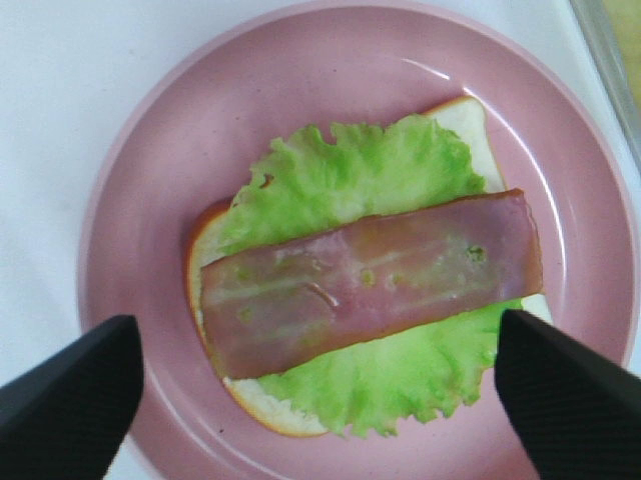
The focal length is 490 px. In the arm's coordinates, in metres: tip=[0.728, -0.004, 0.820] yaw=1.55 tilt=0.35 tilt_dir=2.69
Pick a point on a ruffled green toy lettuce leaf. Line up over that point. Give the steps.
Ruffled green toy lettuce leaf: pixel (312, 185)
Spot straight below the gripper: (293, 302)
Gap right in the picture ≈ 0.007 m
Gap up in the picture ≈ 0.040 m
Picture right, in the arm's axes = (cos(yaw), sin(yaw)) = (cos(1.55), sin(1.55)) = (0.021, 1.000)
Picture up, in the arm's axes = (-sin(yaw), cos(yaw)) = (-1.000, 0.021)
Move = gap right · picture right + gap up · picture up = 0.007 · (0.021, 1.000) + 0.040 · (-1.000, 0.021) = (-0.040, 0.008) m
Target = tip + move = (0.728, -0.004) + (-0.040, 0.008) = (0.688, 0.004) m
Length of the move = √((-0.040)² + 0.008²) = 0.041 m
Lined up before the move (within 0.02 m)? 0.041 ≥ 0.02, so no
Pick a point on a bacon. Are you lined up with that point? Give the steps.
Bacon: pixel (371, 279)
Spot straight below the gripper: (293, 302)
Gap right in the picture ≈ 0.025 m
Gap up in the picture ≈ 0.009 m
Picture right, in the arm's axes = (cos(yaw), sin(yaw)) = (cos(1.55), sin(1.55)) = (0.021, 1.000)
Picture up, in the arm's axes = (-sin(yaw), cos(yaw)) = (-1.000, 0.021)
Move = gap right · picture right + gap up · picture up = 0.025 · (0.021, 1.000) + 0.009 · (-1.000, 0.021) = (-0.008, 0.025) m
Target = tip + move = (0.728, -0.004) + (-0.008, 0.025) = (0.720, 0.021) m
Length of the move = √((-0.008)² + 0.025²) = 0.026 m
Lined up (within 0.02 m)? 0.026 ≥ 0.02, so no
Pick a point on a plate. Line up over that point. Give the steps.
Plate: pixel (316, 62)
Spot straight below the gripper: (293, 302)
Gap right in the picture ≈ 0.010 m
Gap up in the picture ≈ 0.088 m
Picture right, in the arm's axes = (cos(yaw), sin(yaw)) = (cos(1.55), sin(1.55)) = (0.021, 1.000)
Picture up, in the arm's axes = (-sin(yaw), cos(yaw)) = (-1.000, 0.021)
Move = gap right · picture right + gap up · picture up = 0.010 · (0.021, 1.000) + 0.088 · (-1.000, 0.021) = (-0.088, 0.012) m
Target = tip + move = (0.728, -0.004) + (-0.088, 0.012) = (0.640, 0.008) m
Length of the move = √((-0.088)² + 0.012²) = 0.089 m
Lined up before the move (within 0.02 m)? 0.089 ≥ 0.02, so no
